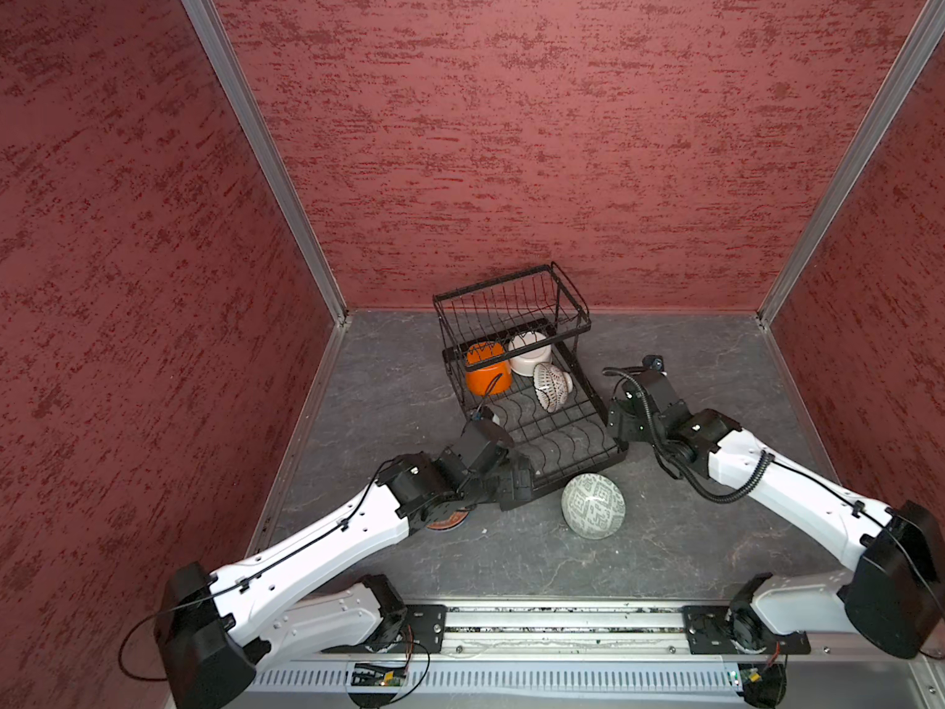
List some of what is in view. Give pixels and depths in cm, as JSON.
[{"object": "green white patterned bowl", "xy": [595, 507], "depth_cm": 86.4}]
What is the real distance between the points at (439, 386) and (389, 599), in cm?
50.7
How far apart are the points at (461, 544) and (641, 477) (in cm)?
38.9
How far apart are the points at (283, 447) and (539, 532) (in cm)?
61.3
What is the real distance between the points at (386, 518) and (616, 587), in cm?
50.1
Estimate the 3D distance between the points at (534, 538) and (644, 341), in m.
0.584
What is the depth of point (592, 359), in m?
1.148
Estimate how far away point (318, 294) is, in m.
1.178
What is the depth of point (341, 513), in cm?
48.3
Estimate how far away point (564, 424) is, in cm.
99.8
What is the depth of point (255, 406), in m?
0.904
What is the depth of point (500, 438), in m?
0.581
